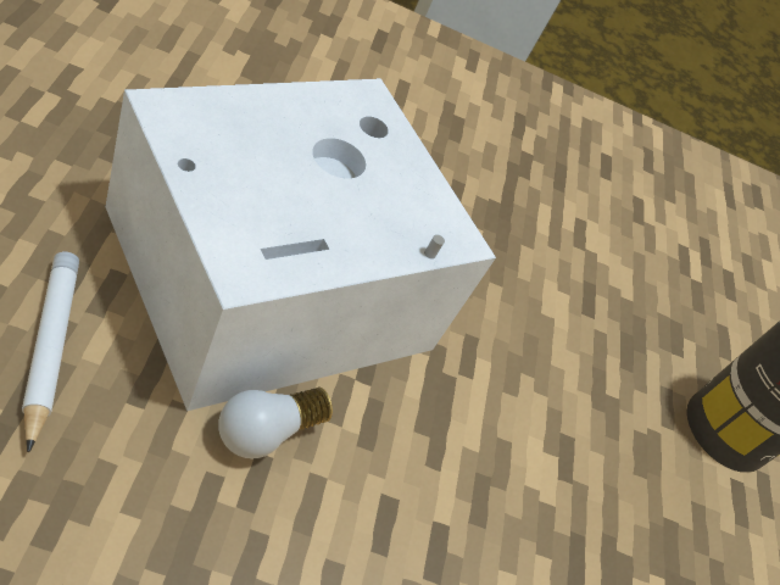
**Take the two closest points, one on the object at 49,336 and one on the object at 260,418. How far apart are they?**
6.9 centimeters.

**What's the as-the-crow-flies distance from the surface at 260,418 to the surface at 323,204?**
9.8 centimeters.

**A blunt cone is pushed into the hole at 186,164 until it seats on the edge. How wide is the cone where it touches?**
0.8 centimeters.

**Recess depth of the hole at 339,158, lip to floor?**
1.3 centimeters.

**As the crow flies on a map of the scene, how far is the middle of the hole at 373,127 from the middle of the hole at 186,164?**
10.4 centimeters.

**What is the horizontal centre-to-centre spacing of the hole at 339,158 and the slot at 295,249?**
6.6 centimeters.

